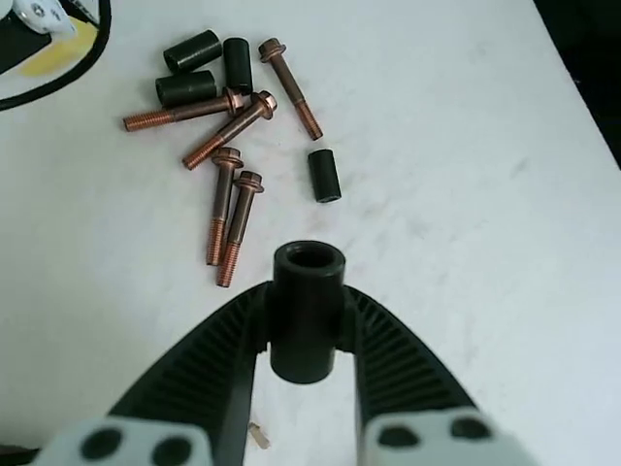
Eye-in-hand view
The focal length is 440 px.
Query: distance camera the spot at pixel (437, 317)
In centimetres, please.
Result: 33.4 centimetres
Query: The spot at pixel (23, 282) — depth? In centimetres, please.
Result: 23.5 centimetres
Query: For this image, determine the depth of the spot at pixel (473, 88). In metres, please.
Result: 0.389 metres
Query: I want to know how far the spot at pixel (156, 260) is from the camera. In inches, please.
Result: 10.4 inches
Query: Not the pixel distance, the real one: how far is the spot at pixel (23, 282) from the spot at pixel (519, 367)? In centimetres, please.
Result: 35.4 centimetres
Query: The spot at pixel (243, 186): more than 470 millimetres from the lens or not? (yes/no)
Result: No
